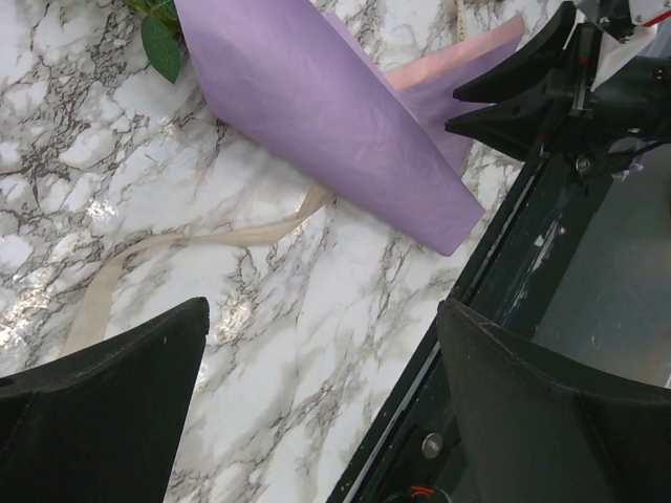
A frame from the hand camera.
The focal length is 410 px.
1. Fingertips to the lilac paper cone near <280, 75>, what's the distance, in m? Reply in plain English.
The separation between the fingertips and the lilac paper cone near <280, 75> measures 0.199 m.
